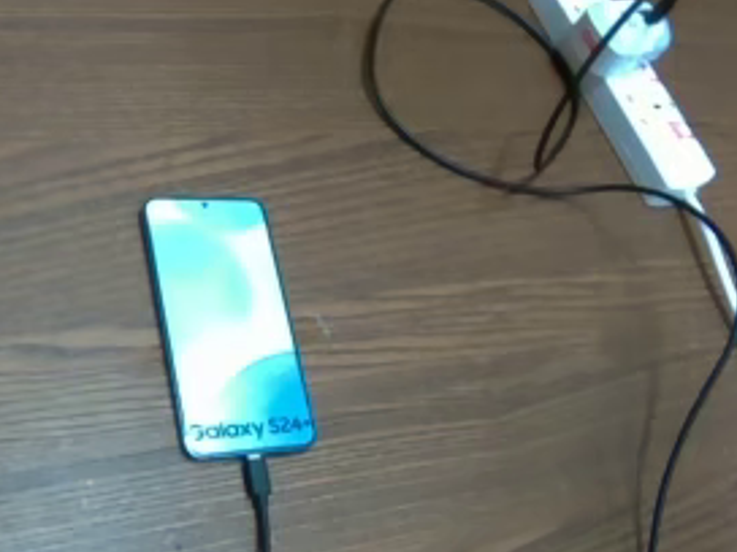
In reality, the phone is 0.073 metres wide.
